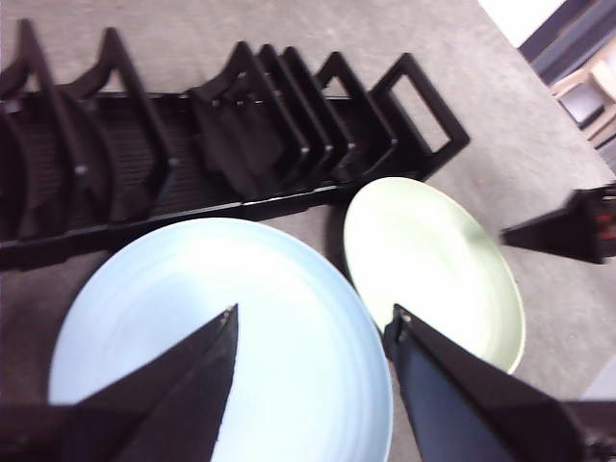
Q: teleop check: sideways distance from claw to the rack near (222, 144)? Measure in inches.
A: 2.9 in to the left
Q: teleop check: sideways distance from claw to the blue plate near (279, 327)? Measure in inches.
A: 1.0 in to the left
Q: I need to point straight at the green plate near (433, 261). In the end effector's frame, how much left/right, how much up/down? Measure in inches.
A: 4.5 in to the right / 4.2 in down
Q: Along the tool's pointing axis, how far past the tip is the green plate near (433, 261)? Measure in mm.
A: about 286 mm
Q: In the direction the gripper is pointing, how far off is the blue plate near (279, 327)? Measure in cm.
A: about 16.0 cm
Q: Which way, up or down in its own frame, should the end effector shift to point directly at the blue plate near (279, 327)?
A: down
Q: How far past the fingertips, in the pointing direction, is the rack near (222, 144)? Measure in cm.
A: about 23.8 cm
